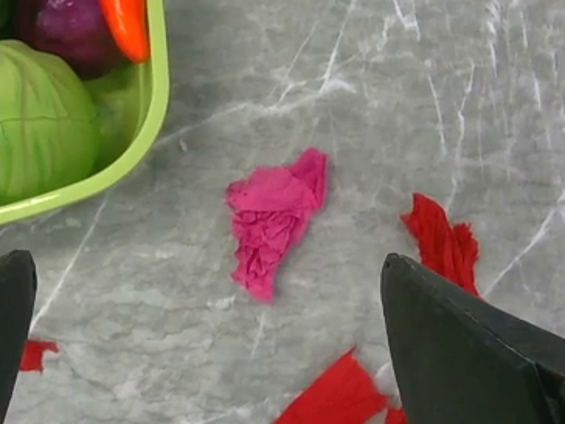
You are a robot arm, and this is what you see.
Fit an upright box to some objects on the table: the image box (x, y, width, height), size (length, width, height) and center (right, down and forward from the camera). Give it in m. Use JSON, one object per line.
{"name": "pink cloth", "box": [227, 149, 101, 154], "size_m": [0.097, 0.053, 0.028], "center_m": [-0.008, 0.000, 0.375]}

